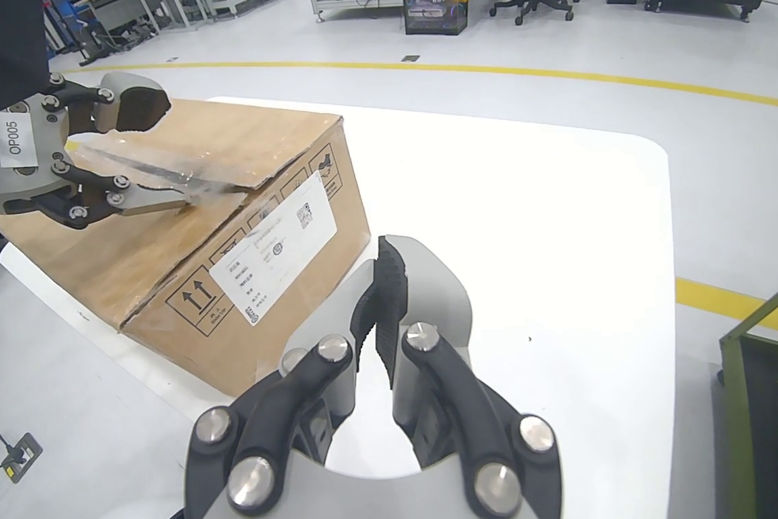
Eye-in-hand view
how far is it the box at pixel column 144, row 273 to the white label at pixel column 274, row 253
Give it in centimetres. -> around 9.4 cm
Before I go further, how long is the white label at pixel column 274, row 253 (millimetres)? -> around 126 mm
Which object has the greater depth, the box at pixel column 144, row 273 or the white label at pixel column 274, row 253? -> the white label
